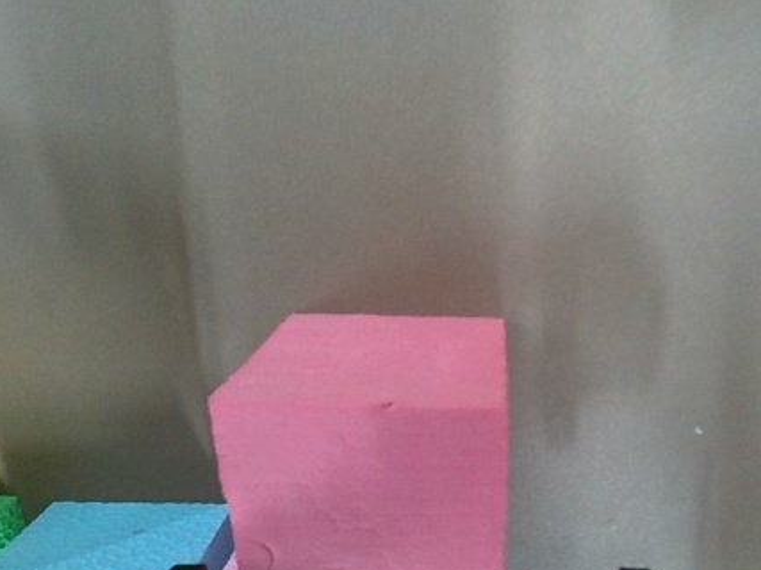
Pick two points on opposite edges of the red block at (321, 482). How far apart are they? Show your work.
Actual size ≈ 5.6 cm
Edge pixels: (221, 482), (507, 482)
Size in pixels = 507 - 221 = 286 px
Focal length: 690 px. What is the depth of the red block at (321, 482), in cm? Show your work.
Distance from the camera = focal length * actual size / size in pixels = 690 * 5.6 / 286 = 13.5 cm
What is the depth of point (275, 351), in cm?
15.9
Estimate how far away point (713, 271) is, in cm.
18.0
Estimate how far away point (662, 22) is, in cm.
16.1
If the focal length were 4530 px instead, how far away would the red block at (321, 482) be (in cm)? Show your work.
Distance from the camera = focal length * actual size / size in pixels = 4530 * 5.6 / 286 = 88.7 cm
